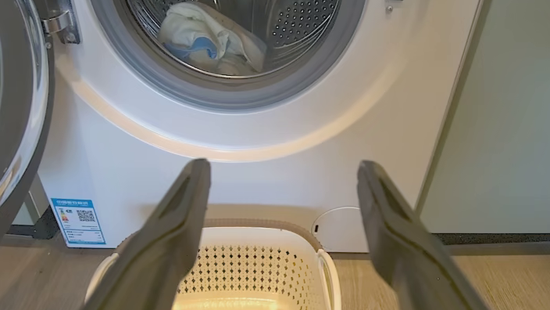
depth of point (505,152) -> The distance between the lens and point (505,152) is 561 millimetres.
So which is further, point (324,51) or point (98,166)? -> Depth comparison of point (324,51) and point (98,166): the farther is point (98,166).
Now find how far point (87,167) is from point (109,95). -> A straight line from point (109,95) to point (87,167) would be 130 millimetres long.
How far into the scene is point (109,95), counting from the camera? -> The camera sees point (109,95) at a depth of 520 millimetres.
Taking depth into account, what's the distance between point (505,152) and point (378,105)? -> Between point (505,152) and point (378,105), the distance is 221 millimetres.
